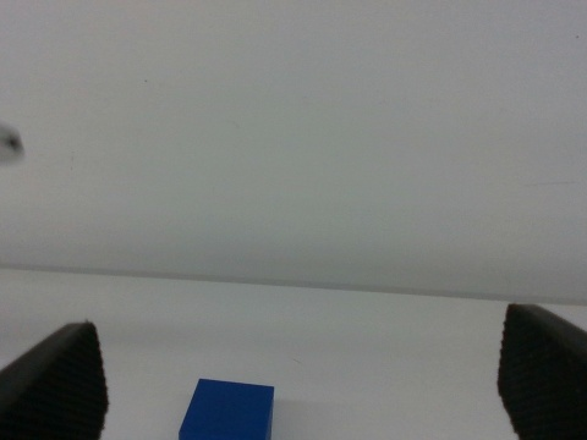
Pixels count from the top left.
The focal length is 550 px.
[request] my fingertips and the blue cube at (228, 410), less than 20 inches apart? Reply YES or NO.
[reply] YES
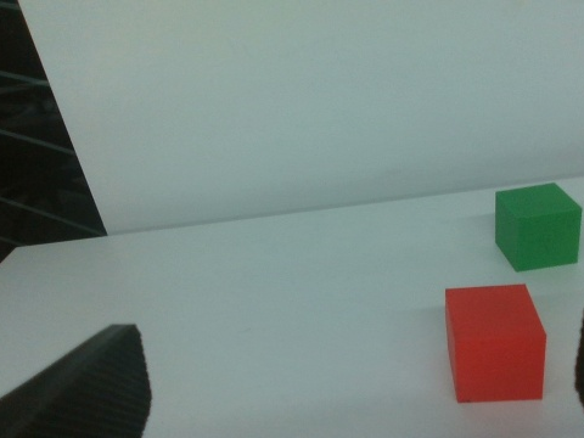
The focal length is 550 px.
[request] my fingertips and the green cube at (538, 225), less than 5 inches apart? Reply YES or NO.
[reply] NO
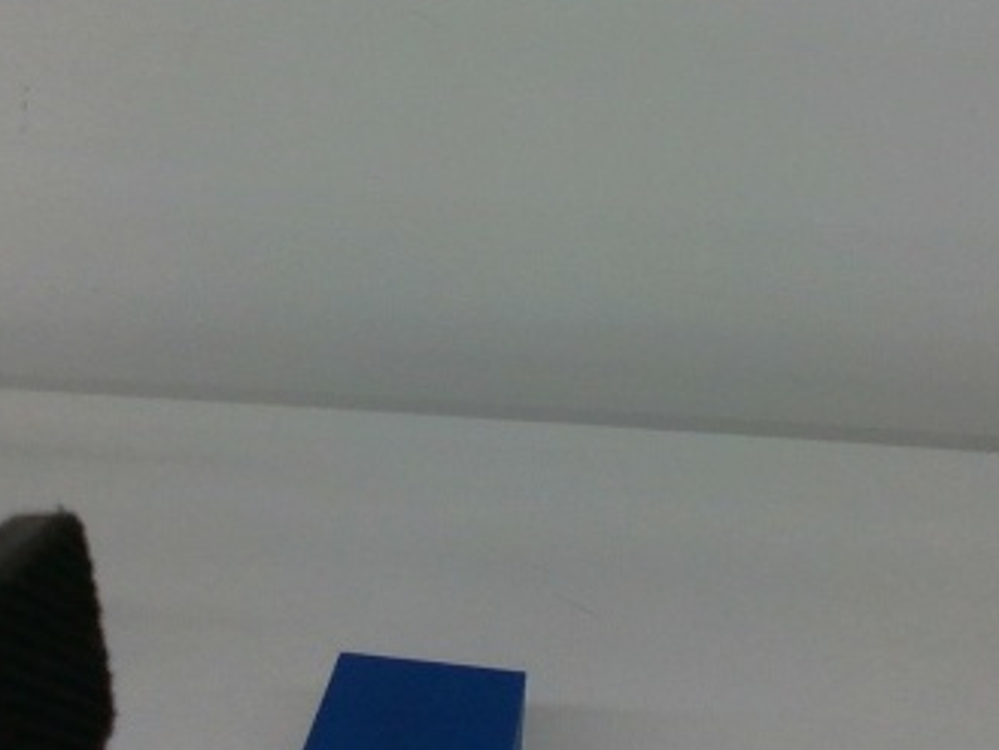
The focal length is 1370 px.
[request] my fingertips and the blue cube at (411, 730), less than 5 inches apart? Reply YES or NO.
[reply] NO
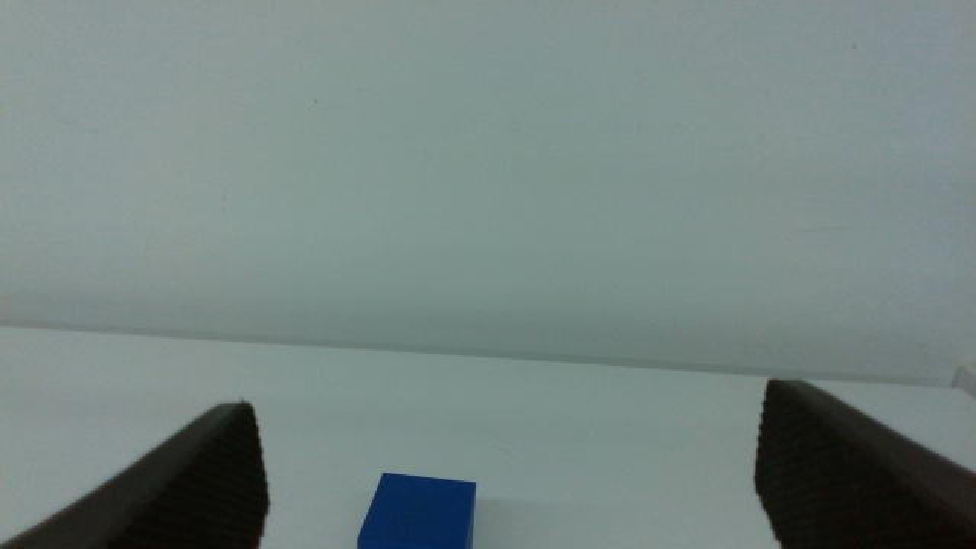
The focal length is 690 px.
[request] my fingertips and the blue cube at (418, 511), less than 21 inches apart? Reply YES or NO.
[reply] YES
